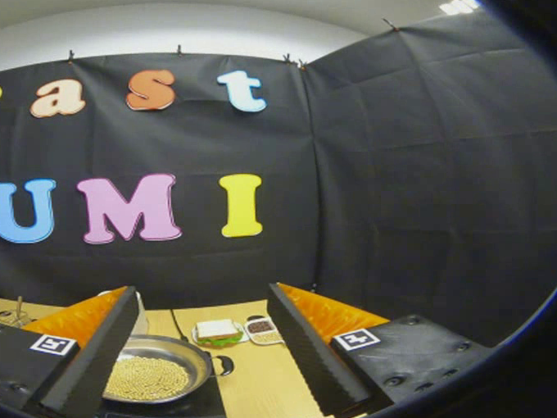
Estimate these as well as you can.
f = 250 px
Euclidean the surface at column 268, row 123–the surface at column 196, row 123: 30.6 centimetres
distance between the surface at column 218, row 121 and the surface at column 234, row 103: 12.0 centimetres
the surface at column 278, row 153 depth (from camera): 101.8 centimetres
